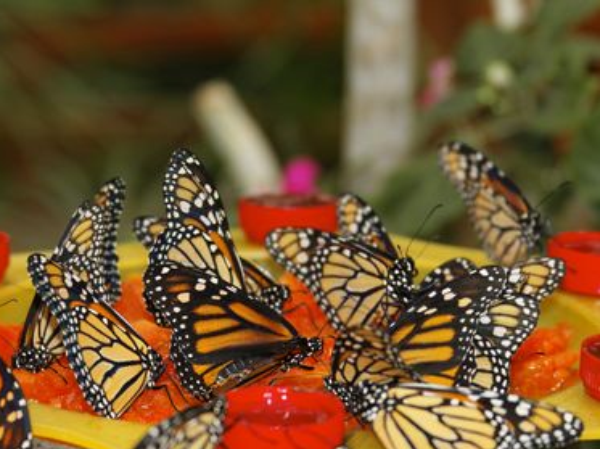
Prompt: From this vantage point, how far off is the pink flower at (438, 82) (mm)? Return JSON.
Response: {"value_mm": 1093}

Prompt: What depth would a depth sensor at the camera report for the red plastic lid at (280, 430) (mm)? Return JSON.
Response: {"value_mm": 581}

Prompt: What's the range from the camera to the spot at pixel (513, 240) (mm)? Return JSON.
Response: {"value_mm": 778}

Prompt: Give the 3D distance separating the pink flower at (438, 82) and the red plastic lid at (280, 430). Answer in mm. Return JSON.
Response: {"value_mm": 546}

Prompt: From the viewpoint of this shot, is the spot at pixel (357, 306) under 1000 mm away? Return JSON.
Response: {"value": true}

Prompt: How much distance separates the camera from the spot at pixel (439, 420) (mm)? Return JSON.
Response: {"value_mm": 600}

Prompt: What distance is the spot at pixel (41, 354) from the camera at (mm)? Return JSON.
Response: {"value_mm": 676}

